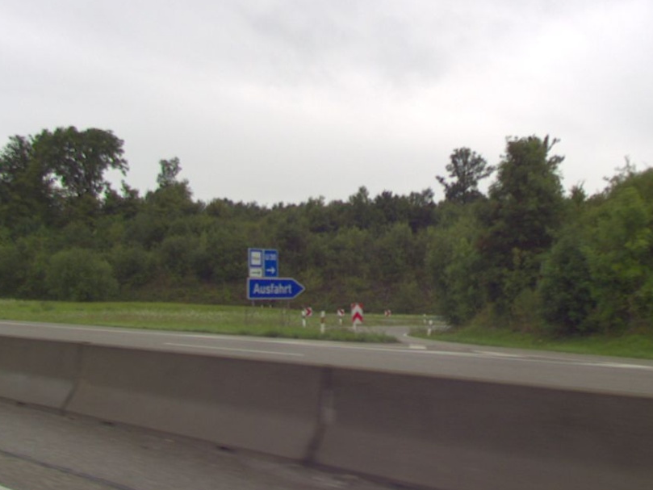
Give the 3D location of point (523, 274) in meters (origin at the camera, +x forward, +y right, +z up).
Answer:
(43.17, 10.73, -1.54)

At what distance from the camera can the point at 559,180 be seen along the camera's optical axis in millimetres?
43644

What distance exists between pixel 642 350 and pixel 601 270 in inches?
192

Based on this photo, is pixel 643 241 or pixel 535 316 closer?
pixel 643 241

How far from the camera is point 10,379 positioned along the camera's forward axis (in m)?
10.3

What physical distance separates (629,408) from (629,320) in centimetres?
2472

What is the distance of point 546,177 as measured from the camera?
149ft

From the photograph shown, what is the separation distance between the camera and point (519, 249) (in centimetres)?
4411

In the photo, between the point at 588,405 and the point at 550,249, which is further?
the point at 550,249

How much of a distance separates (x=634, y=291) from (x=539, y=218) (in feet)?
38.1

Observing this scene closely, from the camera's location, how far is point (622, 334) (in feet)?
107

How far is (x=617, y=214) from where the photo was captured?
127 feet

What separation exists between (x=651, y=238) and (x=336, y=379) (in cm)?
2341

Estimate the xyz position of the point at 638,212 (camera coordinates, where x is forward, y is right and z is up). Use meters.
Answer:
(33.20, 13.07, 1.29)

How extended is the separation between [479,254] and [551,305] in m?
18.0

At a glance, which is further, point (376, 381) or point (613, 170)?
point (613, 170)

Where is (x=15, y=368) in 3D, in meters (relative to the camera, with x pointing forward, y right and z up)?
(10.38, -3.95, -1.53)

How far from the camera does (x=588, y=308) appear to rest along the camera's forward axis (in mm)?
34715

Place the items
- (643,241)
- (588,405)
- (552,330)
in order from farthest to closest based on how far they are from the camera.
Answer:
(552,330) > (643,241) > (588,405)

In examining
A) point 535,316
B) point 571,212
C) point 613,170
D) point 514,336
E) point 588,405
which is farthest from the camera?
point 613,170

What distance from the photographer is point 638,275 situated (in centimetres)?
3279

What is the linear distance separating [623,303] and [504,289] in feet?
49.5

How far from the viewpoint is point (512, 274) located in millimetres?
42979
